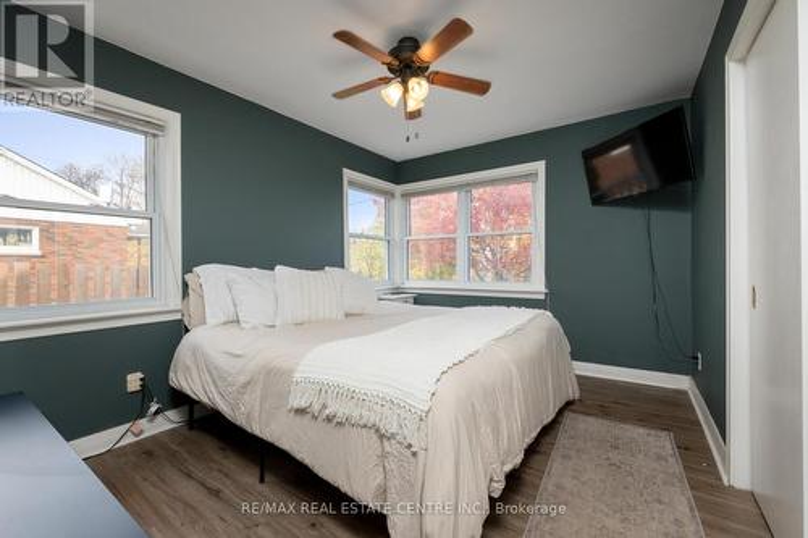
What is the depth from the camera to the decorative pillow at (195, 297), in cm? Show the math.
Edges: (190, 271), (195, 327)
Physical span across the line of sight ≈ 38.0 cm
Span in the image = sqrt((195 - 190)^2 + (327 - 271)^2) = 56 px
Focal length ≈ 350 px
Depth = focal length * physical span / span in the image = 350 * 38.0 / 56 = 237.5 cm
